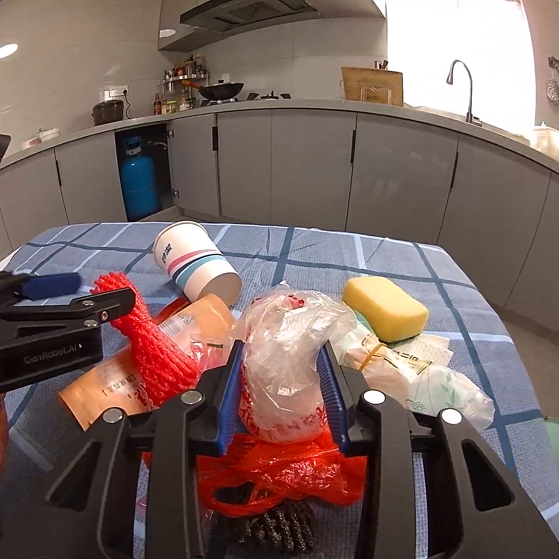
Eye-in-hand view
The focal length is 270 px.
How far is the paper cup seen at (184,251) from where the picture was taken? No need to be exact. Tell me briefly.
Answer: The camera is 24 centimeters from the paper cup seen at (184,251).
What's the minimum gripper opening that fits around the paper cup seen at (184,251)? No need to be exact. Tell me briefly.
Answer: 5 centimeters
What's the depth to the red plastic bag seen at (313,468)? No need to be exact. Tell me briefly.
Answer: About 10 centimeters from the camera.
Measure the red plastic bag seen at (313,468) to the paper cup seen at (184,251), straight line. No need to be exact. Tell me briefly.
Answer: Roughly 21 centimeters.
